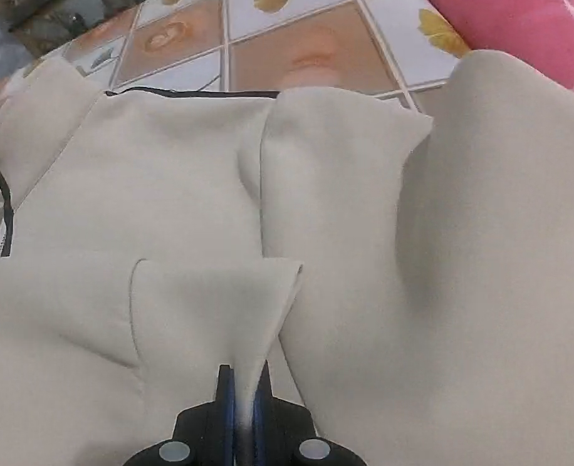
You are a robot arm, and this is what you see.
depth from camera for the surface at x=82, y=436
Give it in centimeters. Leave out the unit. 12.7
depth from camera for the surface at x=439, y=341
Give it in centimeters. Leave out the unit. 11.1
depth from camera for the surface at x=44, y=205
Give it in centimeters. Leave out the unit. 20.3
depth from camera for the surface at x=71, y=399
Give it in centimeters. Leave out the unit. 13.6
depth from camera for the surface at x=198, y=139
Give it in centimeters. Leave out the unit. 20.6
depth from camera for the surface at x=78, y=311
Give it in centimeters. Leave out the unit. 15.0
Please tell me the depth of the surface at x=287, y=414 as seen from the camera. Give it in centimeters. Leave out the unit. 9.0
